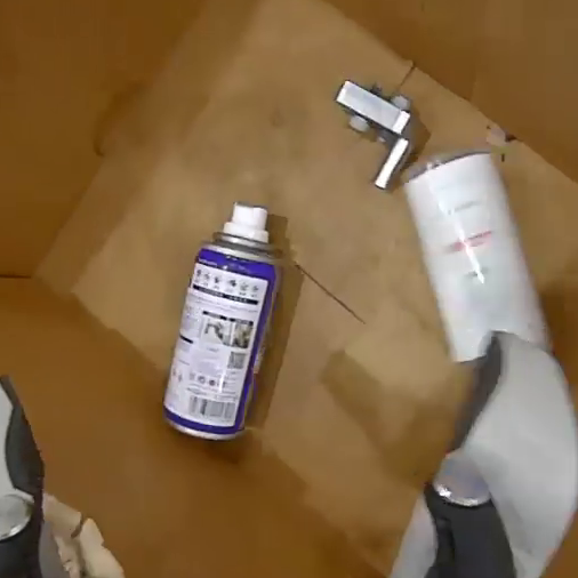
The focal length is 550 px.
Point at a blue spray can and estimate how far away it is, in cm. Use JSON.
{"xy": [234, 271], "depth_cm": 26.3}
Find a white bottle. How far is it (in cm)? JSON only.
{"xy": [478, 271], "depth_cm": 22.7}
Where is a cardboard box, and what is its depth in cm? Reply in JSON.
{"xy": [103, 11], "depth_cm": 23.2}
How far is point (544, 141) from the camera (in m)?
0.23
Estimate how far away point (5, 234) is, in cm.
27.4
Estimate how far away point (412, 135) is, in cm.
25.2
